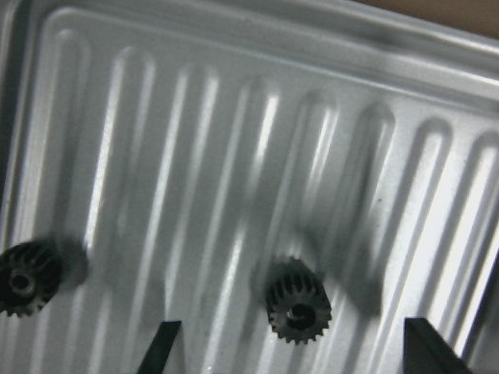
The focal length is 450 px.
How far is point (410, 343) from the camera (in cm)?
14.3
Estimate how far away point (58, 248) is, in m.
0.151
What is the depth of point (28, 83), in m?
0.140
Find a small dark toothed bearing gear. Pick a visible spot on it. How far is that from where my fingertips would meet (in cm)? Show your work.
Where the fingertips would meet: pixel (291, 337), depth ~ 16.0 cm
Small dark toothed bearing gear: pixel (22, 277), depth ~ 14.1 cm
Ahead = object depth - fingertip depth = 14.1 - 16.0 = -1.9 cm
Right of the fingertips ~ -8.6 cm
Down from the fingertips ~ -2.6 cm
Straight-line distance = sqrt(ahead**2 + right**2 + down**2) = sqrt((-1.9)**2 + (-8.6)**2 + (-2.6)**2) = 9.2 cm
